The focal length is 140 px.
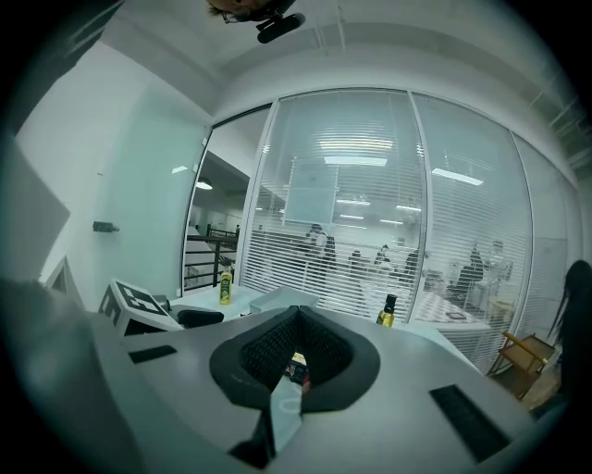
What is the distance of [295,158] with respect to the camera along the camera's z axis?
86.0 centimetres

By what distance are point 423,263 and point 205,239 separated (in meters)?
2.256

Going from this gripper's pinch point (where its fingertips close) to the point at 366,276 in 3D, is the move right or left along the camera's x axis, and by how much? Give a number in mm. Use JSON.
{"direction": "right", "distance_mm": 369}

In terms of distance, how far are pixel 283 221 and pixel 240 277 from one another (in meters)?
0.495

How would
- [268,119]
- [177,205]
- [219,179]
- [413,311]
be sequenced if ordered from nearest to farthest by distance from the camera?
[413,311] → [268,119] → [177,205] → [219,179]

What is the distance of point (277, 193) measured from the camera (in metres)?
0.896

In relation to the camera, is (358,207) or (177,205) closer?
(358,207)

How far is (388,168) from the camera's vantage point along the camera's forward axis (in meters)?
0.652

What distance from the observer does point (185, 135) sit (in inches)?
40.22

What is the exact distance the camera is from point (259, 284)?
2.926 feet

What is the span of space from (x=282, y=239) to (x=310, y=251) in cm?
19.1

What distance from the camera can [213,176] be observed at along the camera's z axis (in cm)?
179.7

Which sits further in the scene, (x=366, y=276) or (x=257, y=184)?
(x=257, y=184)

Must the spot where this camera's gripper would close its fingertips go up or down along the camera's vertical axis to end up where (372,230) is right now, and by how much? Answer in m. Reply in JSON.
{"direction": "up", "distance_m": 0.099}

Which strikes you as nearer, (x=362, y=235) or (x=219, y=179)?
(x=362, y=235)

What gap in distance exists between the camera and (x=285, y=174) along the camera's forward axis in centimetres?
88.1

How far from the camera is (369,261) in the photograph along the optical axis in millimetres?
677

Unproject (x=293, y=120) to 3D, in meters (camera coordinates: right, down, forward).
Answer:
(-0.028, -0.892, 0.877)

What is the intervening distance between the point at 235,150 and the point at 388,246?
6.946ft

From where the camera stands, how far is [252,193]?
93.4cm

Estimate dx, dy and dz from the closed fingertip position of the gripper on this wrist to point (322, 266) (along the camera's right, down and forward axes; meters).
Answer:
(0.146, 0.100, 0.661)

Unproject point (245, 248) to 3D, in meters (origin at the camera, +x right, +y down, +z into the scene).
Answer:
(-0.359, 0.068, 0.938)

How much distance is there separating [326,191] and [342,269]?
0.454 meters

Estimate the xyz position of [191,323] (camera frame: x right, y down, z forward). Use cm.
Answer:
(-17.2, 13.8, 17.6)

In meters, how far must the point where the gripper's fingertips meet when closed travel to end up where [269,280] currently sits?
0.811

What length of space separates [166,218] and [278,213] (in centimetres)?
119.4

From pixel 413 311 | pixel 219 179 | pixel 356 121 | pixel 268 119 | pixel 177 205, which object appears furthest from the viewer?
pixel 219 179
